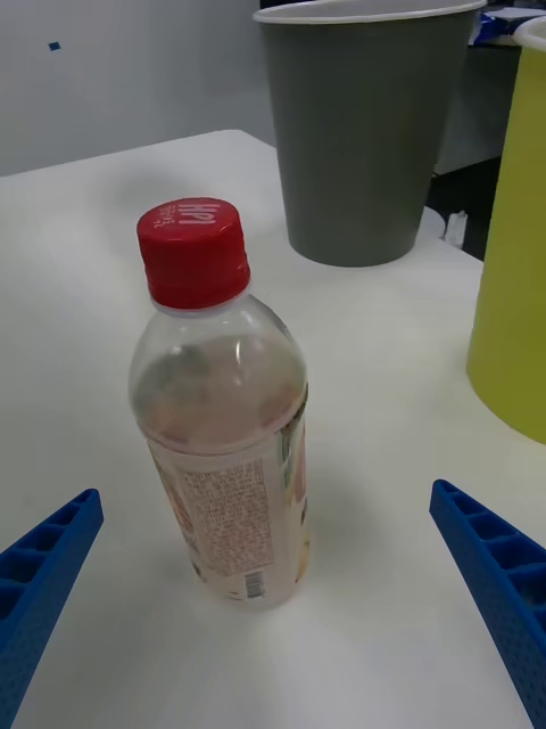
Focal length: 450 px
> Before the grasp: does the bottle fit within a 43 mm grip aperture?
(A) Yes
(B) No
B
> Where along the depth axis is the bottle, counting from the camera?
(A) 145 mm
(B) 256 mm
A
